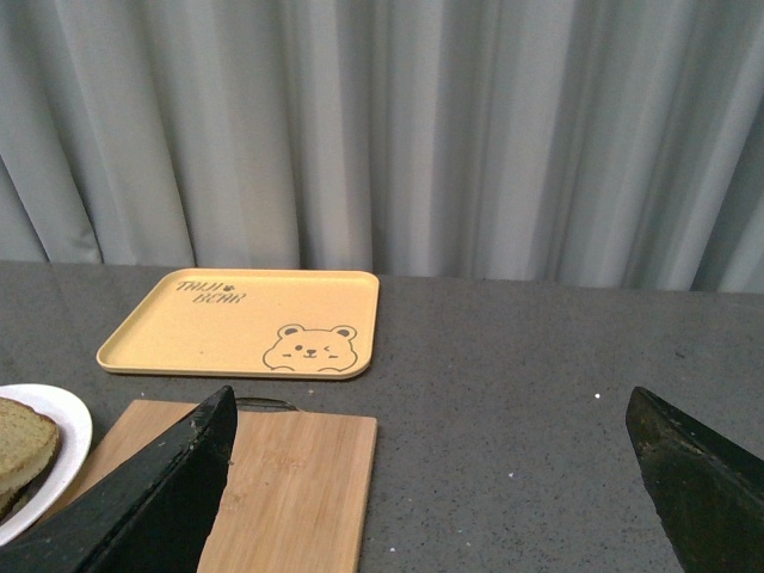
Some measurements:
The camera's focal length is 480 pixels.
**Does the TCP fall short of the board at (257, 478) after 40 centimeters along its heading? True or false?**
False.

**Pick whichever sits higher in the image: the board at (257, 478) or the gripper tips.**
The gripper tips.

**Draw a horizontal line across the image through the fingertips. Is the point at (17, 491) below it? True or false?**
True.

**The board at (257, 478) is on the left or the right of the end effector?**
left

